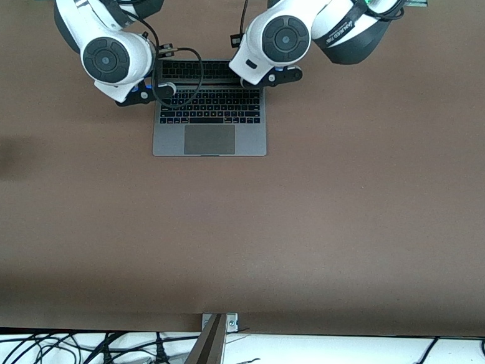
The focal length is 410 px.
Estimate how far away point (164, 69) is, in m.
1.150
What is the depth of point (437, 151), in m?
1.095
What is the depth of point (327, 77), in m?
1.169
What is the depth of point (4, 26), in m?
1.222
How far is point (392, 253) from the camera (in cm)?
100.9
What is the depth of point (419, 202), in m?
1.051
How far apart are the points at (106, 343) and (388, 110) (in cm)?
92.9
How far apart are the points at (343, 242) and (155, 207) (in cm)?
48.6
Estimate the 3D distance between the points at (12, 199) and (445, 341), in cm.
111.7
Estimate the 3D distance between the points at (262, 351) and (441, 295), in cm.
45.0
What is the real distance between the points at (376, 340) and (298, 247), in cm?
27.3
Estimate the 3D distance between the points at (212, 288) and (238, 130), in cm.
40.9
